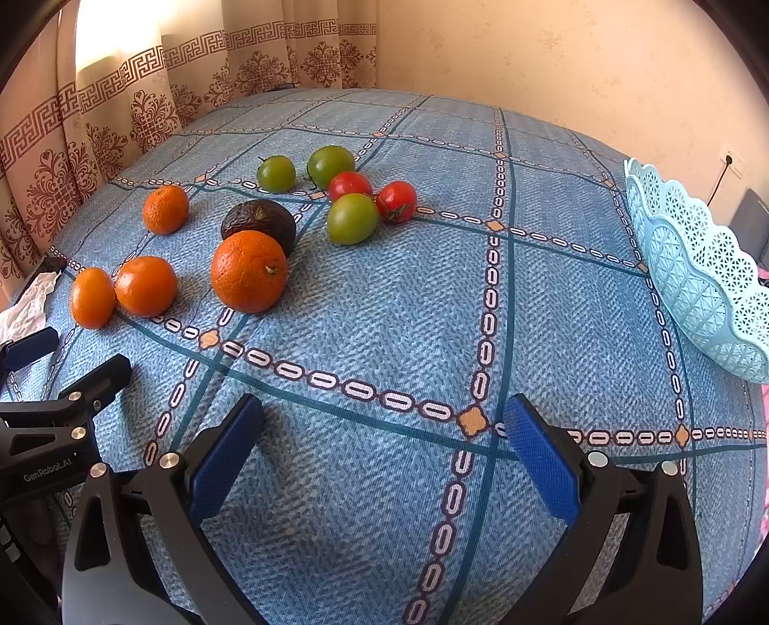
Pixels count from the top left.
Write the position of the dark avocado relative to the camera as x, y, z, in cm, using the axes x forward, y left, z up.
[13.4, 5.8, 5.0]

